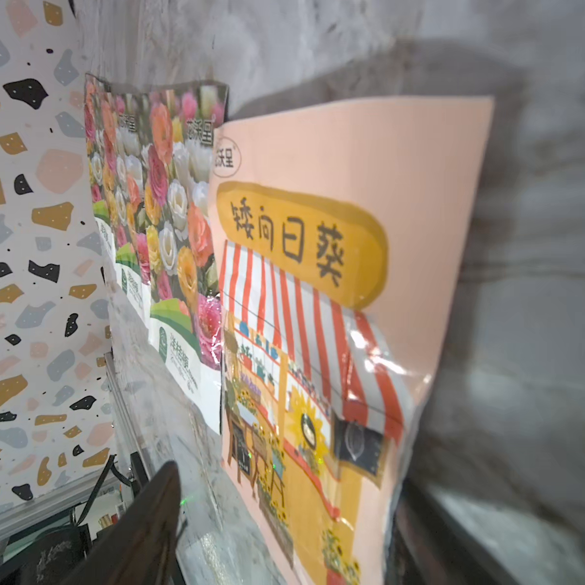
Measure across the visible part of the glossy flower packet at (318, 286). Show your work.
Physical size ≈ 16.8 cm
Endpoints: (265, 538), (359, 99)
Size in pixels = √((359 − 265)² + (538 − 99)²) = 449 px
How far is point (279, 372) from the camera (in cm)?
12.3
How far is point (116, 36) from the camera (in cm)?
24.1
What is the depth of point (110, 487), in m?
0.52
